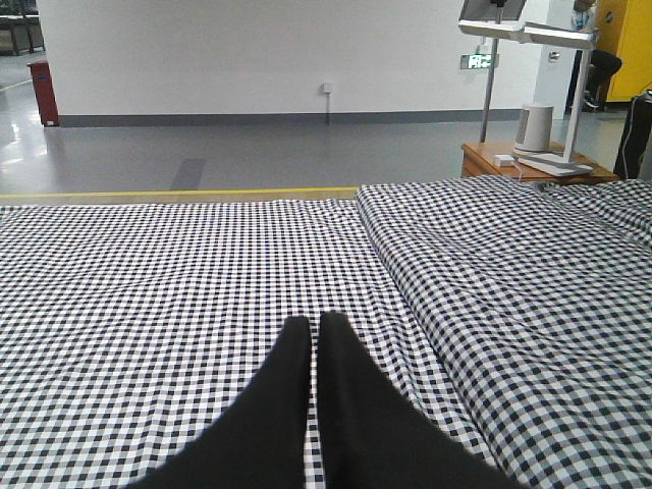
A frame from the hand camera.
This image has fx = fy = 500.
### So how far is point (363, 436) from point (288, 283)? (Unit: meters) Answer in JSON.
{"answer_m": 0.98}

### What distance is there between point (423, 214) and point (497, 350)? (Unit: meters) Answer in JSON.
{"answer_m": 0.56}

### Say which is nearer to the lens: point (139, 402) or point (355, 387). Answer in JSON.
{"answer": "point (355, 387)"}

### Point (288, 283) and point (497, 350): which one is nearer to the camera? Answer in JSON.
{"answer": "point (497, 350)"}

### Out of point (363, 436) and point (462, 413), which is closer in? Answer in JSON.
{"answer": "point (363, 436)"}

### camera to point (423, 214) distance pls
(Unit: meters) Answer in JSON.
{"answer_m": 1.24}

